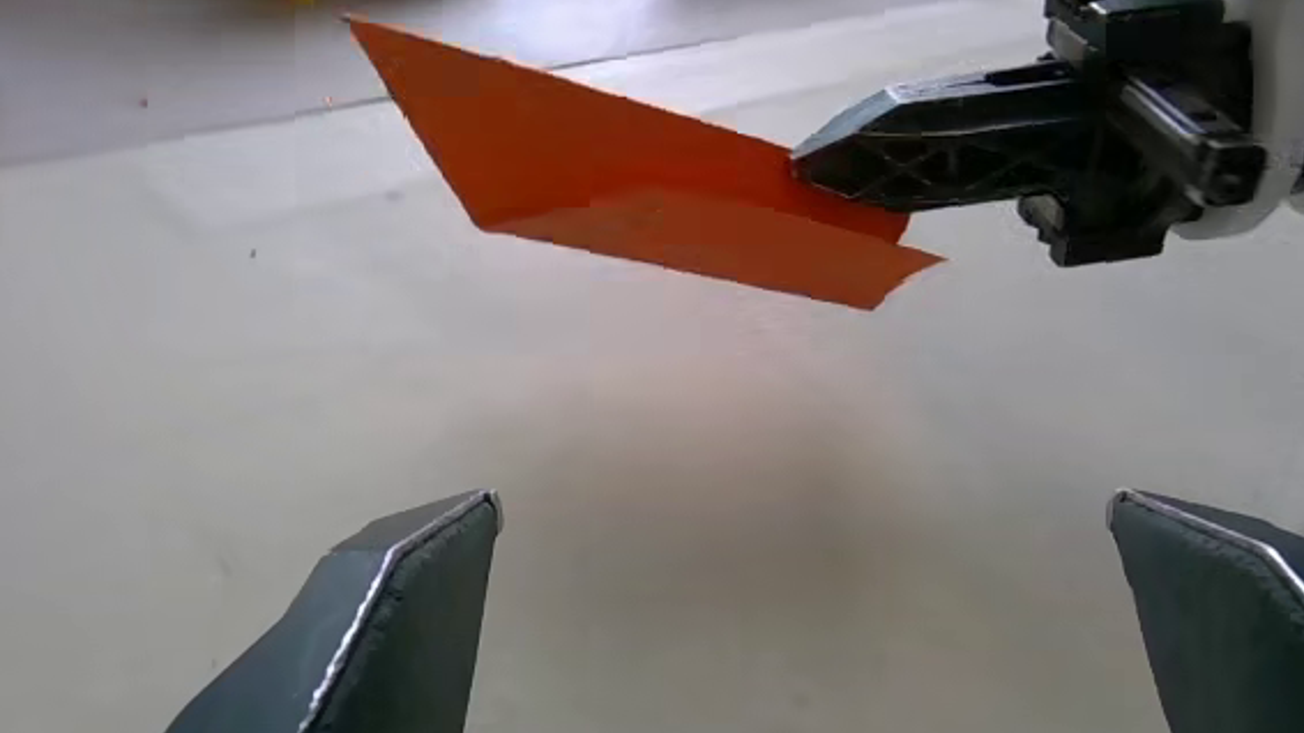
1. Let's figure out how wide the airplane @ <623, 169> is.
A. 1.3 centimetres
B. 2.2 centimetres
C. 3.6 centimetres
C
2. I need the length of the airplane @ <623, 169>.
A. 12.9 centimetres
B. 21.3 centimetres
A
3. For this image, determine the depth of the airplane @ <623, 169>.
A. 29.0 centimetres
B. 19.9 centimetres
B
